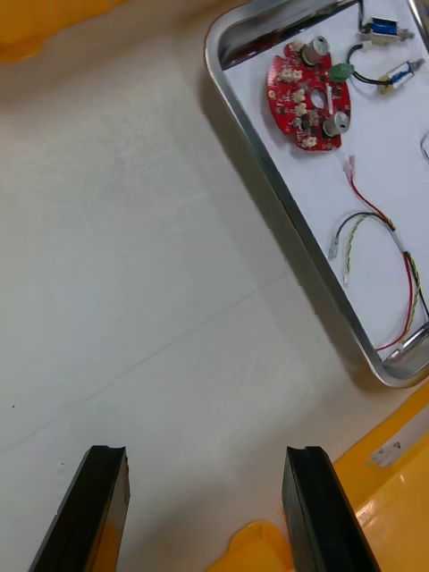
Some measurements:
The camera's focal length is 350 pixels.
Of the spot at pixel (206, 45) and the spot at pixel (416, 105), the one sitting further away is the spot at pixel (416, 105).
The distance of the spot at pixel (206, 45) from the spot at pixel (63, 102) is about 121 millimetres.
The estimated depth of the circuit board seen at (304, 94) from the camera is 298 millimetres.
